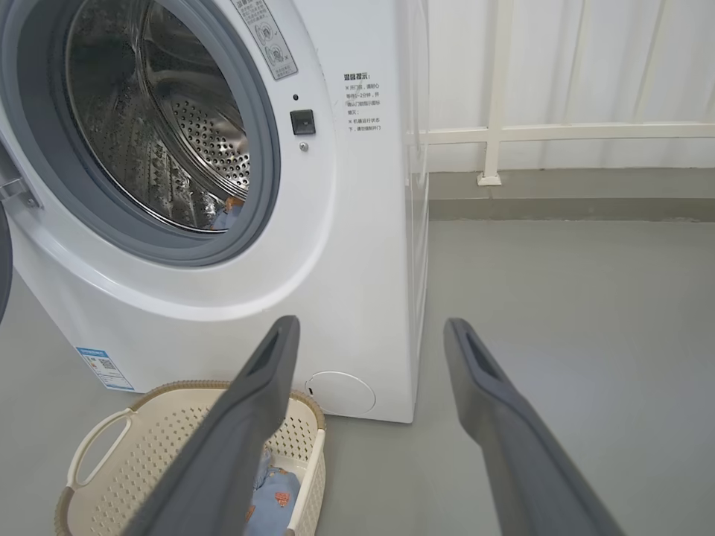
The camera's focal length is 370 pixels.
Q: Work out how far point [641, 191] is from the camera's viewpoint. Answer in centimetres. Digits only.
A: 97.0
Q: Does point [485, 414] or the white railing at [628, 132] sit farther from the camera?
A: white railing at [628, 132]
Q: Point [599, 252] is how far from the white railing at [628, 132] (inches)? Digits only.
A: 14.4
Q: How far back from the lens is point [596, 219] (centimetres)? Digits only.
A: 100.3
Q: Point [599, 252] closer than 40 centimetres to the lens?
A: no
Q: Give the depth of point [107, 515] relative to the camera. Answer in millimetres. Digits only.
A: 422
